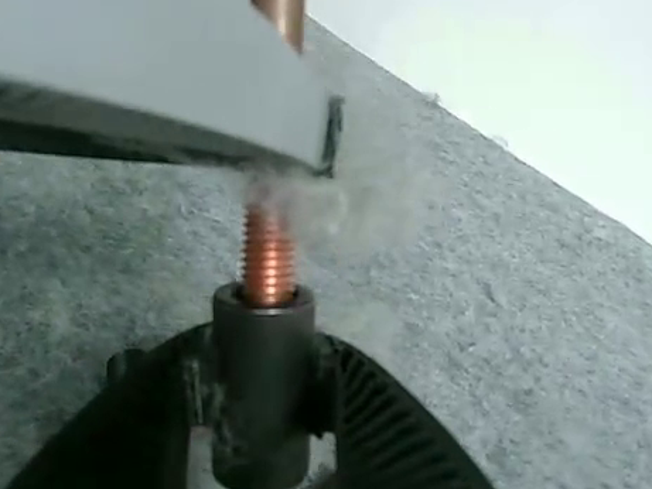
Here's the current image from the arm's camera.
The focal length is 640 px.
Give me the range from the camera to the spot at pixel (37, 428).
20.5 cm, roughly.
How much farther from the viewer is the spot at pixel (480, 62) than the spot at pixel (386, 153)?
Depth difference is 6.5 cm.
Estimate how far from the lens the black sleeve at (262, 341) is.
Close to 11.2 cm.
How much extra depth does the spot at pixel (467, 185) have over the spot at pixel (573, 334)?
Depth difference is 8.8 cm.
